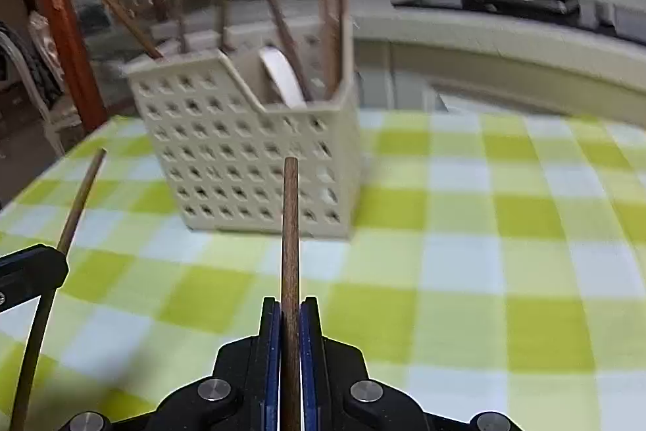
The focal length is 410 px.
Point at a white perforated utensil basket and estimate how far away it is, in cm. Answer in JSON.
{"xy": [222, 144], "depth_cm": 27.4}
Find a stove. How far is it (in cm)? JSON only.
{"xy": [533, 4], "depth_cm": 53.0}
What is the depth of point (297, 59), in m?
0.293
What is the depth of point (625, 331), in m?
0.179
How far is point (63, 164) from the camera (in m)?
0.538
